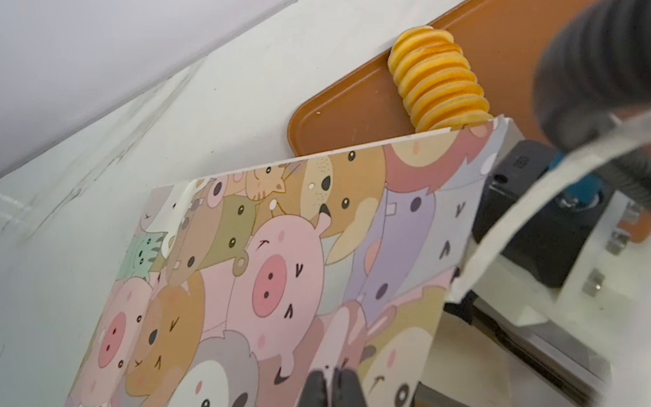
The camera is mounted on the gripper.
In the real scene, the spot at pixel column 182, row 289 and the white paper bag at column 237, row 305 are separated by 2.2 in, point to point.
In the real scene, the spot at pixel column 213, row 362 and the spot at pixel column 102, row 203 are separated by 13.9 in, point to point.
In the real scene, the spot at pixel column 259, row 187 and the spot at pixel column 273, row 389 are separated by 3.7 in, point to point.
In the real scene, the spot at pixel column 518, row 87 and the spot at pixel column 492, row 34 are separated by 2.6 in, point to point.
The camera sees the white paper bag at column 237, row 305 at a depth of 7.7 in.
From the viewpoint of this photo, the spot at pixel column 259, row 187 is 8.8 in away.
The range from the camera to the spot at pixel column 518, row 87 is 15.1 in.
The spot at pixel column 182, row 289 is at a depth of 9.4 in.
